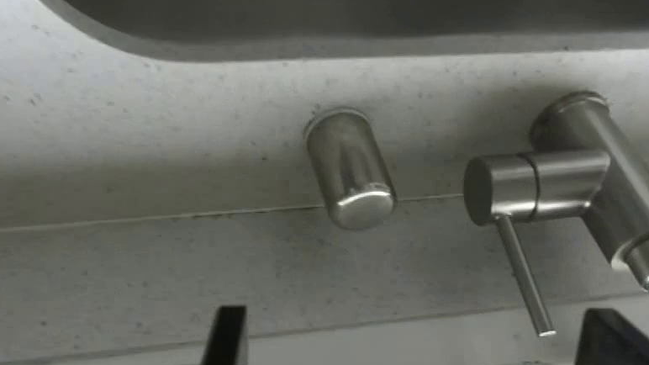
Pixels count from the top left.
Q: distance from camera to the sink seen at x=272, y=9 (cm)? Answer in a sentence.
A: Relative to the camera, the sink seen at x=272, y=9 sits at a depth of 38cm.
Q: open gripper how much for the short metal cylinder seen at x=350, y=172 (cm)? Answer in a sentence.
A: The width across the short metal cylinder seen at x=350, y=172 works out to 4cm.
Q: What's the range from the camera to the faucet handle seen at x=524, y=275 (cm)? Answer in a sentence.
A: From the viewpoint of this photo, the faucet handle seen at x=524, y=275 is 36cm away.
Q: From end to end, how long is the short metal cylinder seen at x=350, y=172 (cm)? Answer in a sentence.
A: A ruler laid along the short metal cylinder seen at x=350, y=172 would read about 8cm.
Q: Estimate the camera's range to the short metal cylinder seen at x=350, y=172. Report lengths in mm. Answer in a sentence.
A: Measured from the camera, the short metal cylinder seen at x=350, y=172 is 363mm away.
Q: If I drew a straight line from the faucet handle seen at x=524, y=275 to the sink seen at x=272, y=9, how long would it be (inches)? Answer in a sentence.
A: As the crow flies, the faucet handle seen at x=524, y=275 to the sink seen at x=272, y=9 is 9in.
